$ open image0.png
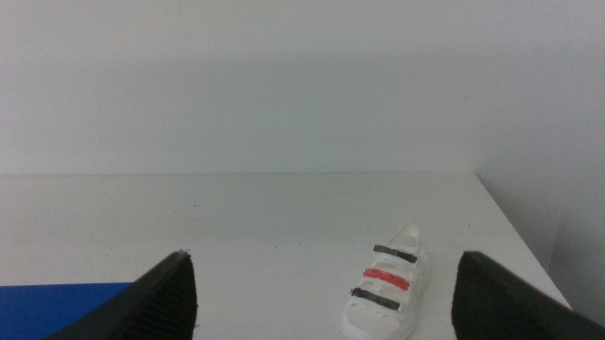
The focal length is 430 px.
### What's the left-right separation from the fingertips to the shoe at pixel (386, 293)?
Right: 2.4 in.

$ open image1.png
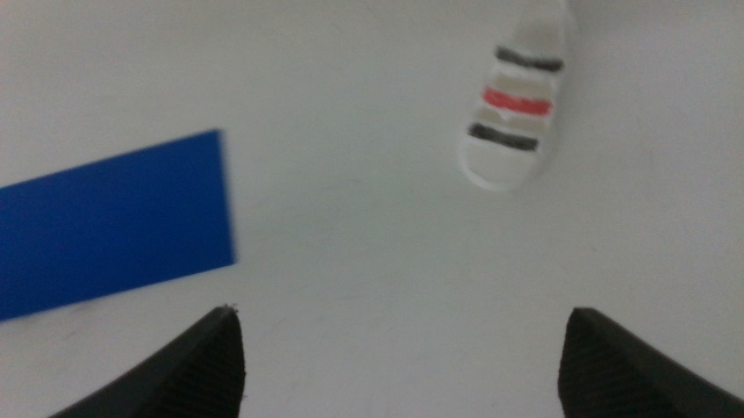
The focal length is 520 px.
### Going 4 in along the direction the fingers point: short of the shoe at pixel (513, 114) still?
Yes.

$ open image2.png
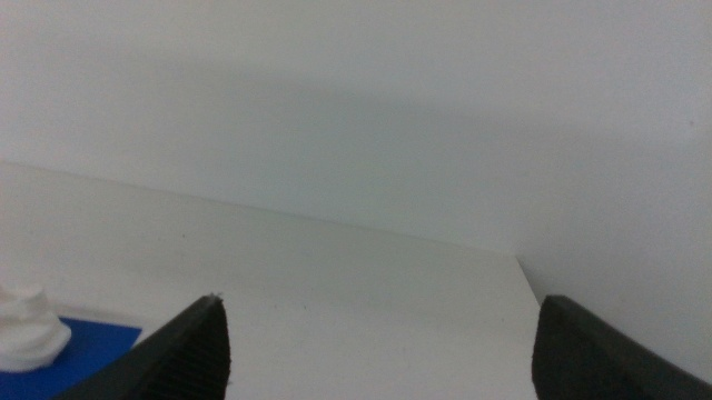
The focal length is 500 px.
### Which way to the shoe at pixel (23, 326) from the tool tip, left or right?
Left.

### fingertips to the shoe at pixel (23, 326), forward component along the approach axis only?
7.5 in.

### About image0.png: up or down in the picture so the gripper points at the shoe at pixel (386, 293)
Down.

